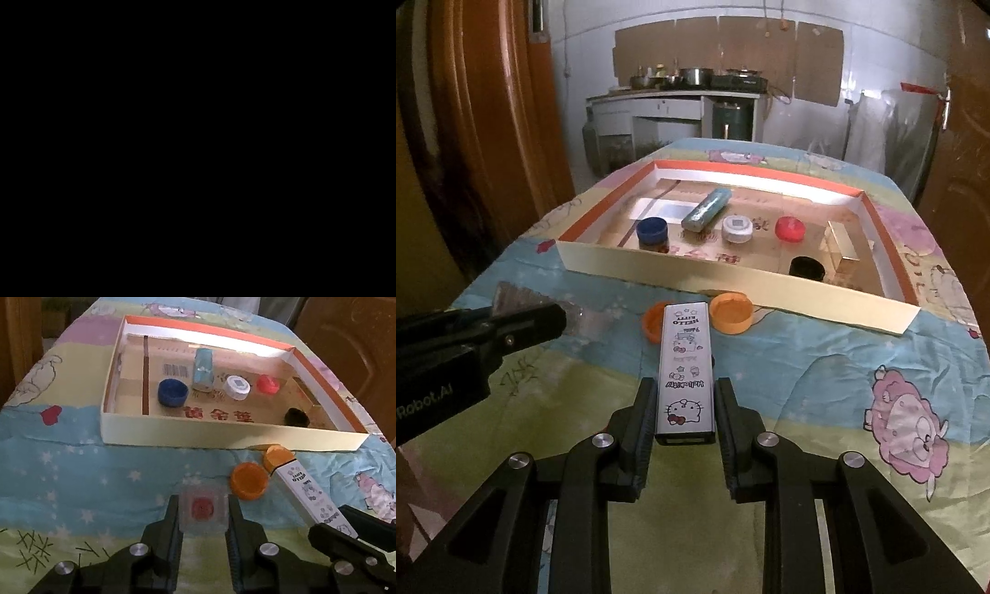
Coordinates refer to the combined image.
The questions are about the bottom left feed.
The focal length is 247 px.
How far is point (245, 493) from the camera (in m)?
0.183
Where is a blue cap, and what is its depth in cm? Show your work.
Pixel: (173, 391)
Edge pixels: (157, 392), (189, 392)
Span in the image = 189 - 157 = 32 px
True span: about 3.2 cm
Distance = focal length * true span / span in the image = 247 * 3.2 / 32 = 24.7 cm
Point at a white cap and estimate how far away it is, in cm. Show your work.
Pixel: (237, 388)
Edge pixels: (225, 381), (248, 393)
Span in the image = sqrt((248 - 225)^2 + (393 - 381)^2) = 26 px
True span: about 2.9 cm
Distance = focal length * true span / span in the image = 247 * 2.9 / 26 = 27.5 cm
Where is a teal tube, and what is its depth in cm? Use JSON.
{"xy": [203, 363], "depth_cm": 28.6}
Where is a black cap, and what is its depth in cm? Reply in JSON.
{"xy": [296, 417], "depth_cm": 27.3}
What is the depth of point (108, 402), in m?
0.198
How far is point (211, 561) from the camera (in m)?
0.145
